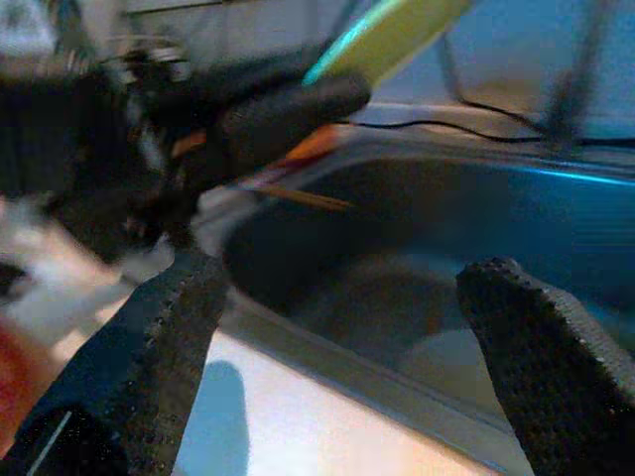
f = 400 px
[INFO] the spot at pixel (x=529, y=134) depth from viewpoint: 0.500 metres.
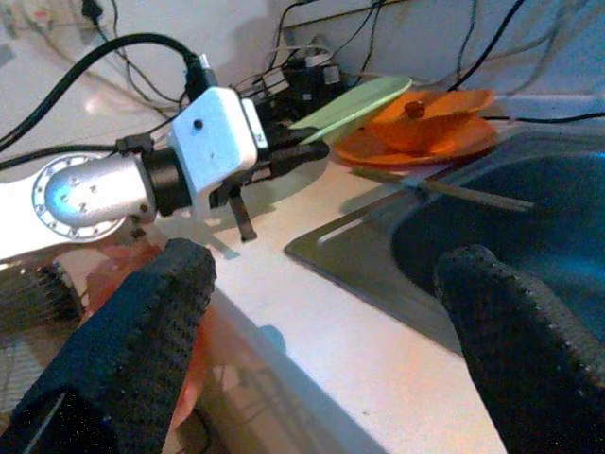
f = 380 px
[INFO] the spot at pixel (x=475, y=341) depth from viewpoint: 0.084 metres.
